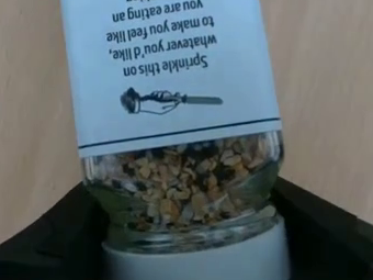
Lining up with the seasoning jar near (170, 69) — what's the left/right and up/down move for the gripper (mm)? 7 mm to the left, then 41 mm up
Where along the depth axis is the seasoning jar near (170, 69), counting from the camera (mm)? 73 mm
